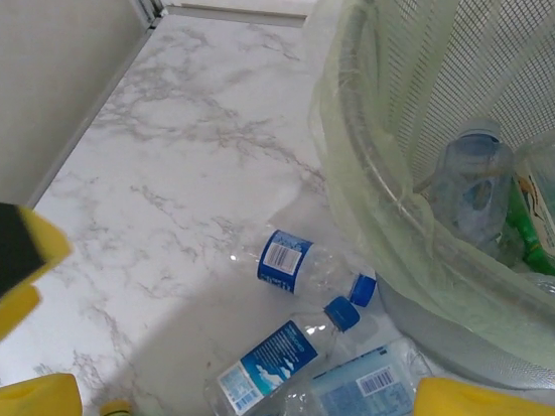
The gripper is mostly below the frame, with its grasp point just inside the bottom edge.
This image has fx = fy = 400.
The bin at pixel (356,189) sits 3.9 inches from the gripper's fingertips.
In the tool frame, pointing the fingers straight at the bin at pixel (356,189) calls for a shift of 1.7 inches right and 1.0 inches up.
